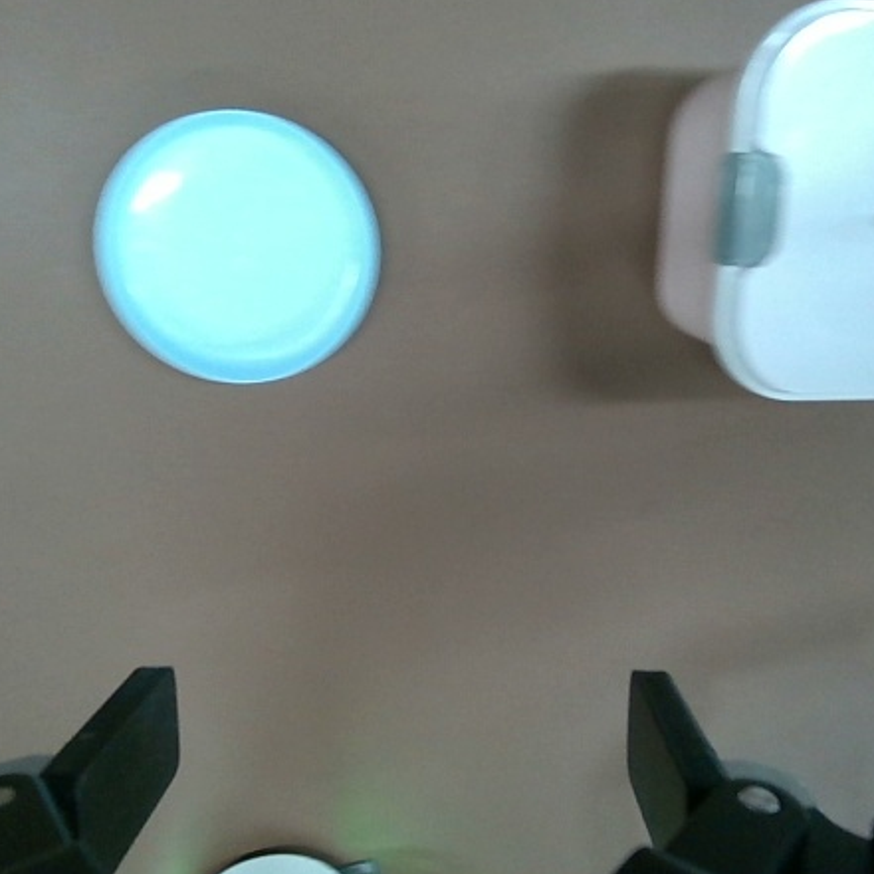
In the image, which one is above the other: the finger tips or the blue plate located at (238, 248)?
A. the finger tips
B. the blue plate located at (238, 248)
B. the blue plate located at (238, 248)
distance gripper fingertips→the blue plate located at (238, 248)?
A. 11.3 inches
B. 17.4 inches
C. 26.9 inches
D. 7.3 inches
B. 17.4 inches
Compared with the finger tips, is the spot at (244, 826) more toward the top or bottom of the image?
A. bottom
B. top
A. bottom
